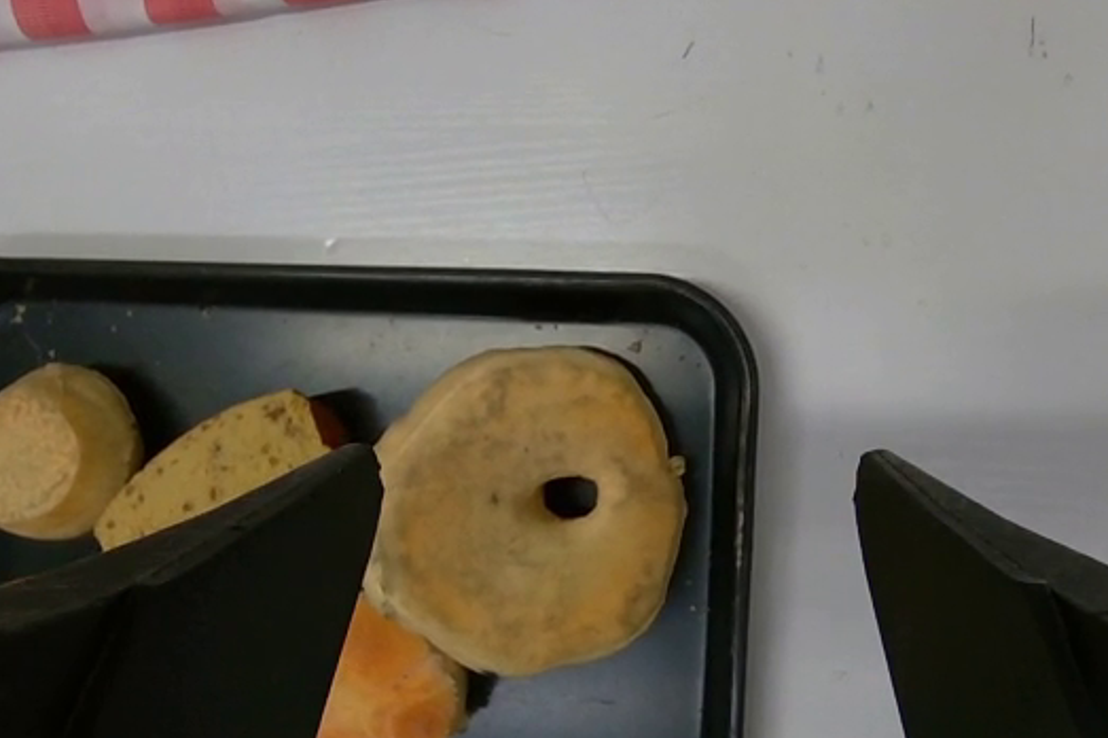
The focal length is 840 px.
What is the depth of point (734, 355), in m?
0.28
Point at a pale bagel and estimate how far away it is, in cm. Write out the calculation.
Location: (511, 516)
Opposite edges: (516, 678), (542, 348)
Apparent span = √((542 - 516)² + (678 - 348)²) = 331 px
True span ≈ 10.8 cm
Depth = focal length × true span / apparent span = 840 × 10.8 / 331 = 27.4 cm
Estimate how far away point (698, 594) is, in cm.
29.9
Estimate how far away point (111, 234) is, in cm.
33.5
